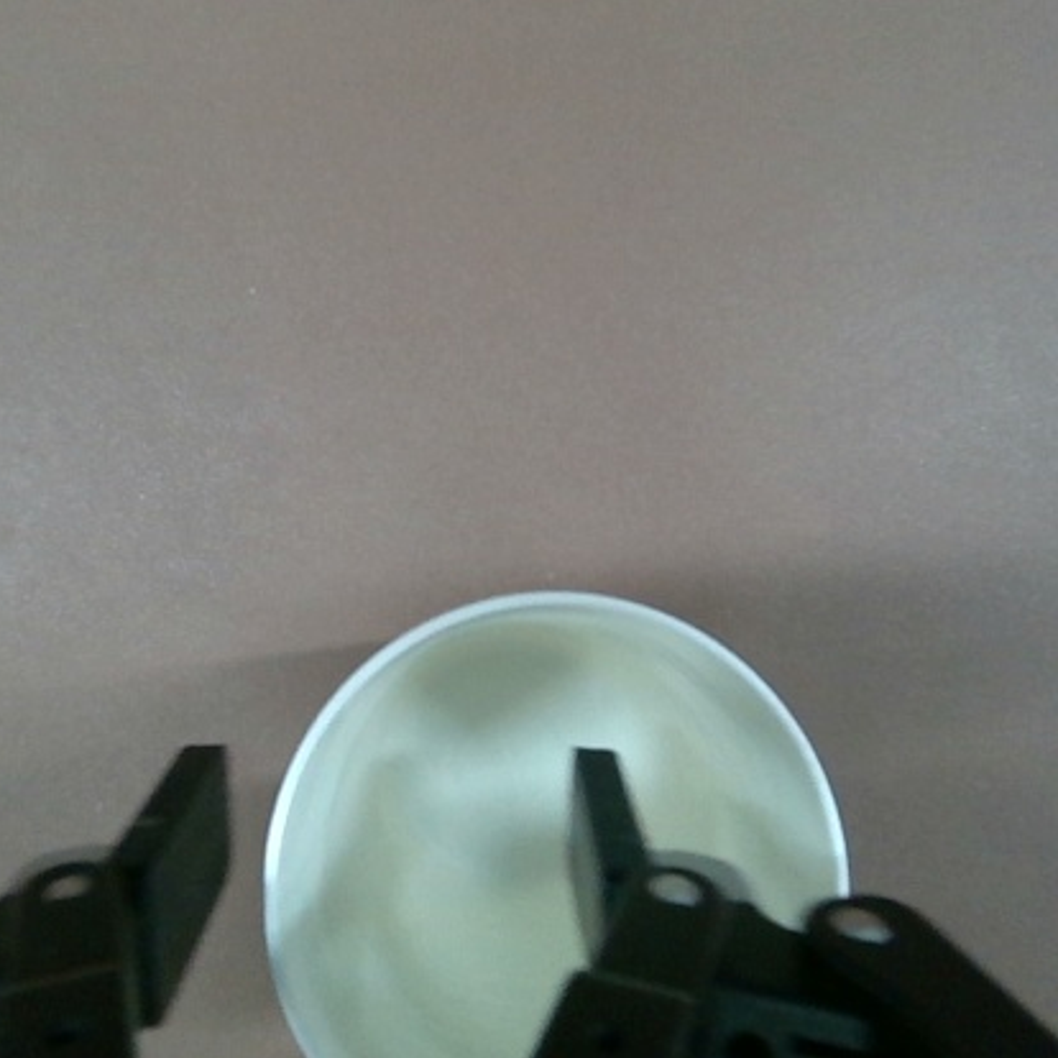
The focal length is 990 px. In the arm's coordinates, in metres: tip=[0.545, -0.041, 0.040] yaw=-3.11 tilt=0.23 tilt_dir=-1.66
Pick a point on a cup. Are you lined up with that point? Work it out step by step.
Cup: at (425, 934)
Spot straight below the gripper: (401, 801)
Offset right in the picture ≈ 0.004 m
Offset up in the picture ≈ -0.024 m
Picture right, in the arm's axes = (cos(yaw), sin(yaw)) = (cos(-3.11), sin(-3.11)) = (-1.000, -0.032)
Picture up, in the arm's axes = (-sin(yaw), cos(yaw)) = (0.032, -1.000)
Move = offset right · picture right + offset up · picture up = 0.004 · (-1.000, -0.032) + (-0.024) · (0.032, -1.000) = (-0.005, 0.024) m
Target = tip + move = (0.545, -0.041) + (-0.005, 0.024) = (0.540, -0.017) m
Distance to move = √((-0.005)² + 0.024²) = 0.025 m
Lined up (within 0.02 m)? 0.025 ≥ 0.02, so no
